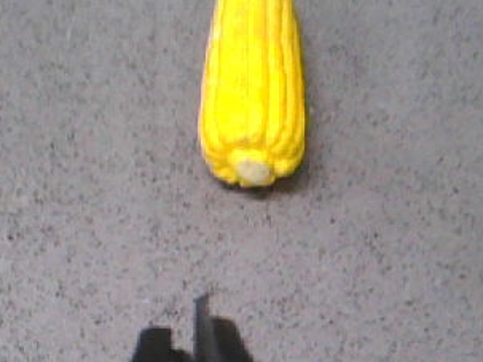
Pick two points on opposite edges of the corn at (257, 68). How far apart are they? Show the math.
Actual size ≈ 4.8 cm
Endpoints: (204, 68), (300, 68)
Apparent size = 300 − 204 = 96 px
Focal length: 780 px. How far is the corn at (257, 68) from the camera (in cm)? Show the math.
Depth = focal length × actual size ÷ apparent size = 780 × 4.8 ÷ 96 = 39.0 cm
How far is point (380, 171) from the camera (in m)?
0.401
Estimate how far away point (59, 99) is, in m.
0.428
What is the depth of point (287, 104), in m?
0.371
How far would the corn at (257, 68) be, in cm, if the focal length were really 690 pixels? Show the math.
Depth = focal length × actual size ÷ apparent size = 690 × 4.8 ÷ 96 = 34.5 cm
